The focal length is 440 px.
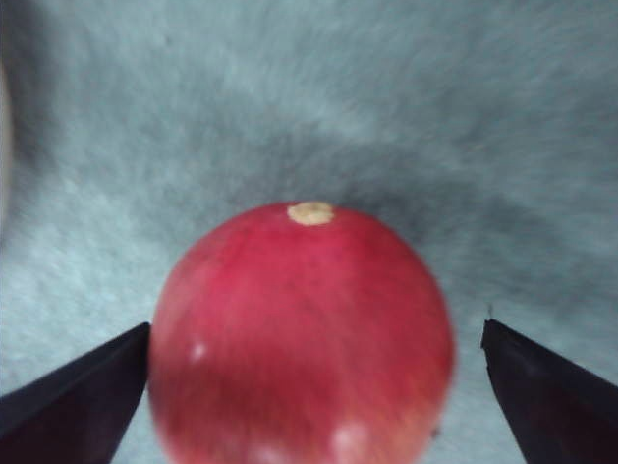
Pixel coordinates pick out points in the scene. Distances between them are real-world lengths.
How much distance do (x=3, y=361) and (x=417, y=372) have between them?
0.19 m

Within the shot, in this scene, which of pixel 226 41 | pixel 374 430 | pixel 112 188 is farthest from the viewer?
pixel 112 188

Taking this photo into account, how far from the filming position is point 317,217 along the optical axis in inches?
4.14

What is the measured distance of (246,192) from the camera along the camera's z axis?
0.505ft

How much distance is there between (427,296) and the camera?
3.89 inches

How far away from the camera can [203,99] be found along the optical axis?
0.15 meters

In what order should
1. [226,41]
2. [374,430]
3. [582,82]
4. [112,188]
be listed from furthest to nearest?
[112,188], [226,41], [582,82], [374,430]

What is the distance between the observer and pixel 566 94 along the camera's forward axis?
126 mm

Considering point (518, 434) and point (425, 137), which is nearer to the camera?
point (518, 434)

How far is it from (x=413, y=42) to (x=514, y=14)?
2.9cm

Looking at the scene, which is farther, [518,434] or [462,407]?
[462,407]

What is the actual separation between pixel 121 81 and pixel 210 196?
0.05m

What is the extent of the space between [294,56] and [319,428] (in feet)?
0.36

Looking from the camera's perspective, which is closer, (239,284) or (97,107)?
(239,284)

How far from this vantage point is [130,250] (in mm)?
169

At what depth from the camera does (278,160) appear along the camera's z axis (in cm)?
14.9

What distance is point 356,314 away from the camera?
3.36 inches

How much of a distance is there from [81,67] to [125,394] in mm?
119

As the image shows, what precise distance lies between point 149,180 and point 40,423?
0.336 feet

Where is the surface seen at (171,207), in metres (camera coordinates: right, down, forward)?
(-0.050, -0.009, 0.161)

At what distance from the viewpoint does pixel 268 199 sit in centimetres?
15.2

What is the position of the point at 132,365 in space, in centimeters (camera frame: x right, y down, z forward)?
(-3.8, 2.9, 9.8)

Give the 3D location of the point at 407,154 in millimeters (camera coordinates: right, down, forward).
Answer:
(31, -24, 139)
